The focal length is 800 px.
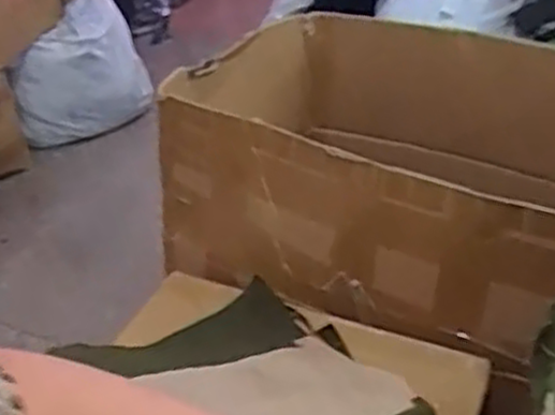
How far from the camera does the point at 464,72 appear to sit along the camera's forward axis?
1.33m

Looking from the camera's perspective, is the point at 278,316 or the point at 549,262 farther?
the point at 278,316

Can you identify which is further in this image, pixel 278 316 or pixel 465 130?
pixel 465 130

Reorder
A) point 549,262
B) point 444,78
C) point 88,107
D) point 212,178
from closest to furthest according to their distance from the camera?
point 549,262, point 212,178, point 444,78, point 88,107

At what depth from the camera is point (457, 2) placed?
6.634ft

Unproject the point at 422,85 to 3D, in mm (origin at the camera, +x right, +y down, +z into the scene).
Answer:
(245, -206, 1372)

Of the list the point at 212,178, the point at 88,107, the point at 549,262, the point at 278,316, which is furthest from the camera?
the point at 88,107

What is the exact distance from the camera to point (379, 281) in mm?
918

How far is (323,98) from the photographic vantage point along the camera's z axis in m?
1.41

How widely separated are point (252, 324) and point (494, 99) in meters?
0.64

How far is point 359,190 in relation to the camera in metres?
0.89

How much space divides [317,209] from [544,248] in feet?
0.84

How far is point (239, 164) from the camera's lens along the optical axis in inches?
40.23

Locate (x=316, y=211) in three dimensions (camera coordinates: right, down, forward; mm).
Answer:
(45, 5, 938)

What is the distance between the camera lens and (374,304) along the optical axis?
0.94 meters

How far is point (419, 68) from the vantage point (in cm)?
135.9

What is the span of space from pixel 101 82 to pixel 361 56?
144.5cm

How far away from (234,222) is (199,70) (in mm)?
266

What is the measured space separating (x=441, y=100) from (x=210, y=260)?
0.54 meters

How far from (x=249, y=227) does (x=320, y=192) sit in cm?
13.8

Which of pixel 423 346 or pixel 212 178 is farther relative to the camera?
pixel 212 178

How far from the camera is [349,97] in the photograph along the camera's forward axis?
1.41 m

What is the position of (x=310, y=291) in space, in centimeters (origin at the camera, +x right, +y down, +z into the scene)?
(4.2, 10.5, 100.1)
